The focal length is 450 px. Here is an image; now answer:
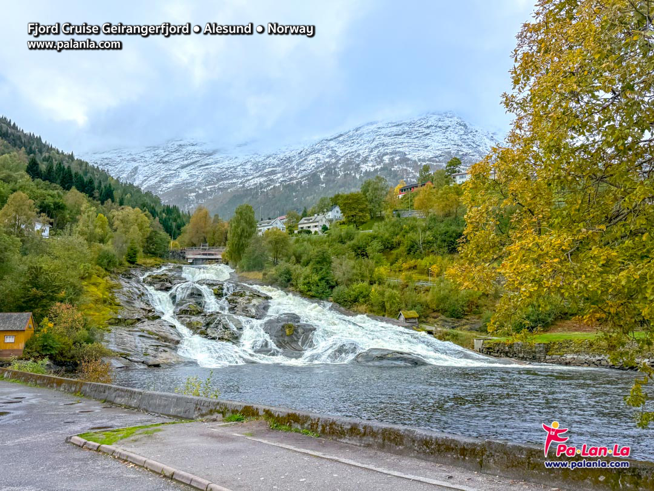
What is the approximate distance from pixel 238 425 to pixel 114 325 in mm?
35702

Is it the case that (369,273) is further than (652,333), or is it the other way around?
(369,273)

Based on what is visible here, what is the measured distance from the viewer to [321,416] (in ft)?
30.2

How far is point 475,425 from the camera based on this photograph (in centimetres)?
1530

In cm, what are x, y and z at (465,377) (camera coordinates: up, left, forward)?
(-795, -835, 2708)

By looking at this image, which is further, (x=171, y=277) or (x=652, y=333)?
(x=171, y=277)

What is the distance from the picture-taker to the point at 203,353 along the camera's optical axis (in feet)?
122

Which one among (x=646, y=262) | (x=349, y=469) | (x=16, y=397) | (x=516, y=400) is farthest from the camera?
(x=516, y=400)

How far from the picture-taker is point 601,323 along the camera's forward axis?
7.97 metres

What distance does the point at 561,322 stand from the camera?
49719 mm

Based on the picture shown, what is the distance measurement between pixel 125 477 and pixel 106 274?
61.0 metres

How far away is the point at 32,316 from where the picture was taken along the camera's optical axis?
33.5 m

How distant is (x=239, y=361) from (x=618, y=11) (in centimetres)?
3366

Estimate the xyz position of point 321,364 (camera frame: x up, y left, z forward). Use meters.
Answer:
(-9.11, 0.39, 34.34)

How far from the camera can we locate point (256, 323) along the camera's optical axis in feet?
144

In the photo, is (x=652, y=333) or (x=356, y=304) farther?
(x=356, y=304)

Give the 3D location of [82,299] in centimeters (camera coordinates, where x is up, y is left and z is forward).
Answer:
(-474, 2166, 3966)

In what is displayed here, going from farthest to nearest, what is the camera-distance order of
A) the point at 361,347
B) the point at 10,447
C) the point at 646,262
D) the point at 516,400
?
the point at 361,347
the point at 516,400
the point at 10,447
the point at 646,262

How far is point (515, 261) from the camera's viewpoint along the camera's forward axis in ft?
20.5

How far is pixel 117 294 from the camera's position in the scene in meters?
51.4

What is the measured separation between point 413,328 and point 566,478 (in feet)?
142

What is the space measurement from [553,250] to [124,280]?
62777 millimetres

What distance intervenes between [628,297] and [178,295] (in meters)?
51.9
